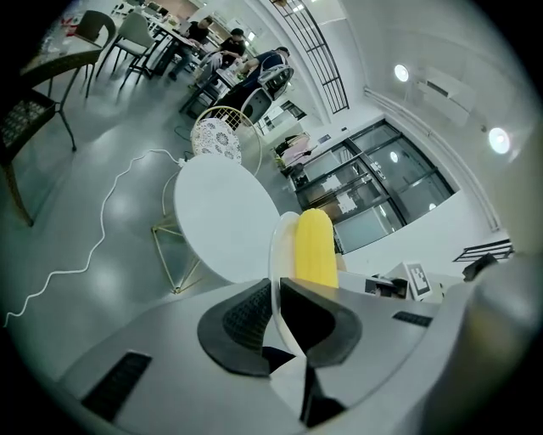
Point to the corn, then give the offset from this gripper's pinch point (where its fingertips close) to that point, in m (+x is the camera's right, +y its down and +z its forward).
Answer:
(313,248), offset (0.036, -0.018, 0.027)

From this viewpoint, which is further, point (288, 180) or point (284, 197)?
point (288, 180)

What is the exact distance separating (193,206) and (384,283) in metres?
0.393

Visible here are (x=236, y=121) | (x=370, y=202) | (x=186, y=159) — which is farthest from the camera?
(x=370, y=202)

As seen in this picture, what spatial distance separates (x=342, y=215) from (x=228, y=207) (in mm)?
3962

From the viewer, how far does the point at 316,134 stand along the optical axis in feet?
14.704

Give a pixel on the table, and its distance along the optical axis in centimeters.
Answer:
[222,217], 35.0 centimeters

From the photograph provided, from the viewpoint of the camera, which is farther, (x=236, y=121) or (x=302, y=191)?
(x=302, y=191)

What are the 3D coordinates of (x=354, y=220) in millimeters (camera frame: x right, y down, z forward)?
(2376, 105, 3428)

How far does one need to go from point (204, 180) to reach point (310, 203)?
4258 mm

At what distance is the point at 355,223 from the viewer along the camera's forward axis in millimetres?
3370

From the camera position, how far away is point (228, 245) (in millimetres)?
320

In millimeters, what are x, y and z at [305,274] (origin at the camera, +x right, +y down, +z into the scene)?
(34, 63, 131)

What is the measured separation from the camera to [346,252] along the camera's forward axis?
325.8 centimetres

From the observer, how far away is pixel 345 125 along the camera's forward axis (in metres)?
3.987

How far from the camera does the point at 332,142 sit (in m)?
4.197

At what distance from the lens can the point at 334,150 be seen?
4404 mm

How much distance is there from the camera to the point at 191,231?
0.797 ft

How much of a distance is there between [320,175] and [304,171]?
699mm
